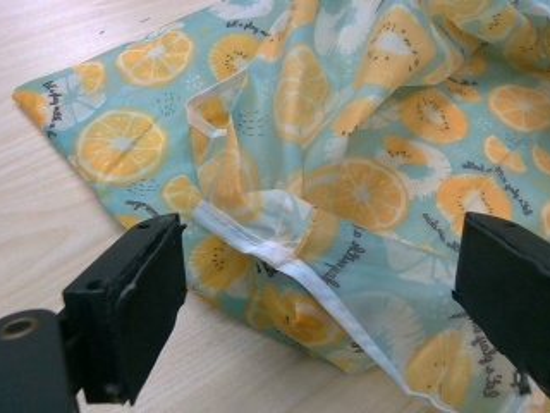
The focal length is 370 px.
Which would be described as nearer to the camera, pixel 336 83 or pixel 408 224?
pixel 336 83

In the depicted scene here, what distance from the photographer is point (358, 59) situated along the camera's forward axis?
0.156 m

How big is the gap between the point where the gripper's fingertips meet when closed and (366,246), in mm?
20

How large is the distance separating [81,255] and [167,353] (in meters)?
0.067

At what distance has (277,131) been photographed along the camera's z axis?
0.458ft

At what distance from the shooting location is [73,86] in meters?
0.236

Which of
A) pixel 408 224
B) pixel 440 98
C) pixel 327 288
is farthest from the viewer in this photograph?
pixel 440 98

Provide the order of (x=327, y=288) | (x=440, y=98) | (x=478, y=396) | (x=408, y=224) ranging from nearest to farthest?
(x=327, y=288) < (x=478, y=396) < (x=408, y=224) < (x=440, y=98)

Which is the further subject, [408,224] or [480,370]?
[408,224]

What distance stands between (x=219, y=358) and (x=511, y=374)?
11.9 centimetres

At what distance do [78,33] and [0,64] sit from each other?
0.055 meters

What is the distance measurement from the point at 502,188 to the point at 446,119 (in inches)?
2.31

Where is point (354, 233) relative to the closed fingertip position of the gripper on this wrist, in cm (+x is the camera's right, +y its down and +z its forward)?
(1.2, 0.1, 1.1)

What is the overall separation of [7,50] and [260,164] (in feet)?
0.788

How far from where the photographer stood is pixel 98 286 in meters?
0.068

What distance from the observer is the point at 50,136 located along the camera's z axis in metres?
0.224

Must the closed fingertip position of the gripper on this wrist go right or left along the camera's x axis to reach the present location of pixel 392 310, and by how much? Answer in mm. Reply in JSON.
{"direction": "right", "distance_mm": 23}

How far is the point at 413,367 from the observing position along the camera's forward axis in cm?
12.5

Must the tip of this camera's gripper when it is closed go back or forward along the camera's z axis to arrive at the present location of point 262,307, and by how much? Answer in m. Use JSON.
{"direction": "forward", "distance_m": 0.050}

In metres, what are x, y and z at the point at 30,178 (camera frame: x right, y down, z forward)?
(-0.135, -0.016, 0.212)

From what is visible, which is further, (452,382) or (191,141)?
(191,141)

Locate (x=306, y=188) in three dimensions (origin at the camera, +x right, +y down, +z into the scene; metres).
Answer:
(0.011, -0.006, 0.131)

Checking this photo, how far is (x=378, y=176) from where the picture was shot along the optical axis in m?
0.220

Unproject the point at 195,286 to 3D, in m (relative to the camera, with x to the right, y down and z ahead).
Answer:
(-0.037, 0.037, 0.174)

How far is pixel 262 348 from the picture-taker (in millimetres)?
172

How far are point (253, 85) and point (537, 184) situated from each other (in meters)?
0.186

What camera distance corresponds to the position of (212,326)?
0.578 ft
